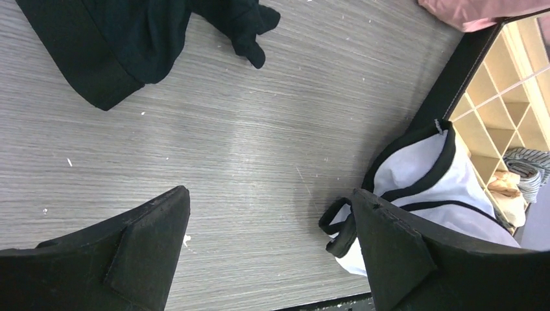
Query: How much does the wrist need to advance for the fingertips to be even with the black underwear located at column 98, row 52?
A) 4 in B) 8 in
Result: A
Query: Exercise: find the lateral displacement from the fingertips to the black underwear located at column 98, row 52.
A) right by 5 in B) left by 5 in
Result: B
